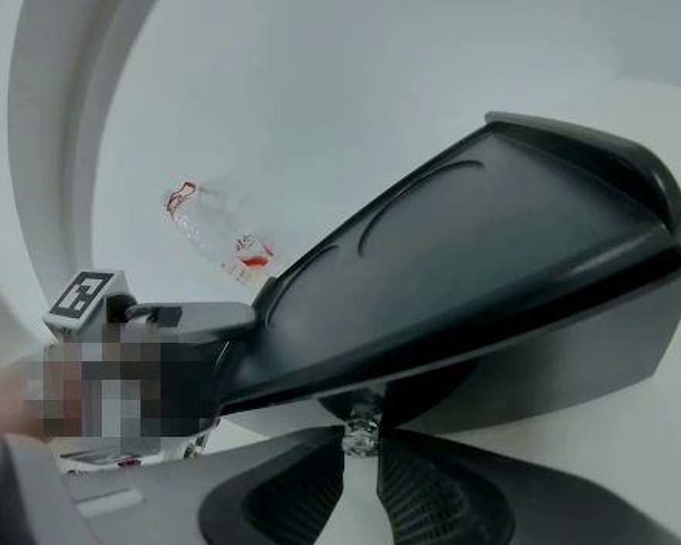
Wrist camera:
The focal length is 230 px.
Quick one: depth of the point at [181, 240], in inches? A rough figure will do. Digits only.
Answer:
20
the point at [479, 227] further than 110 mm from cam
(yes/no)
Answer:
No
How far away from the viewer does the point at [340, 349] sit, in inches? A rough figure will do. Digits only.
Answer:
4
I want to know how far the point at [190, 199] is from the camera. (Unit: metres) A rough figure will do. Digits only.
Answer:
0.41
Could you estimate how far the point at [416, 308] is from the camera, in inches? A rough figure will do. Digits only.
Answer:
3
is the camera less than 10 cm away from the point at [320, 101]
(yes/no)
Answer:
No
